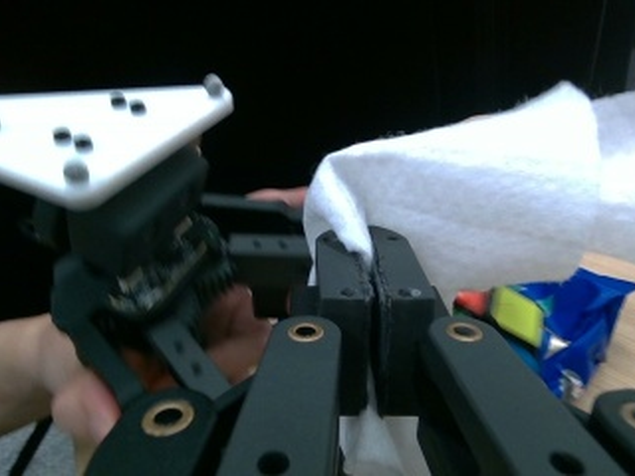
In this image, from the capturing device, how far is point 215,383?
130mm

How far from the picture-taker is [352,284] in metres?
0.08

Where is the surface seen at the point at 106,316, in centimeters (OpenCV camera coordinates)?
(-6.8, 2.5, 13.8)

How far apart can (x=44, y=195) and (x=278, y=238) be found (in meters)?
0.09

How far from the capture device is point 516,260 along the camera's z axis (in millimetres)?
113

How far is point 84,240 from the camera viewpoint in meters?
0.12

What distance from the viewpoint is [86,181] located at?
0.10 metres

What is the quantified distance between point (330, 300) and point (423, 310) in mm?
16

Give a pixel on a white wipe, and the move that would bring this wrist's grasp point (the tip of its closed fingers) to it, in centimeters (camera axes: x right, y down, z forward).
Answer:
[499, 199], offset (3.3, -1.6, -1.0)

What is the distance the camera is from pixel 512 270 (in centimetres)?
11.6

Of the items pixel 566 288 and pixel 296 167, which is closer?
pixel 566 288

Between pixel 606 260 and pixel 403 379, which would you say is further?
pixel 606 260

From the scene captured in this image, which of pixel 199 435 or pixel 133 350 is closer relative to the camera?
pixel 199 435

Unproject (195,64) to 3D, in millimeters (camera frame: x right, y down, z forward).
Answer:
(-239, -340, 844)

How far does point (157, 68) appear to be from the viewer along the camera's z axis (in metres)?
0.80

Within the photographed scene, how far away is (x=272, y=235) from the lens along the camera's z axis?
18.0 cm

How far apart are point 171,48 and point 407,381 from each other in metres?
0.88
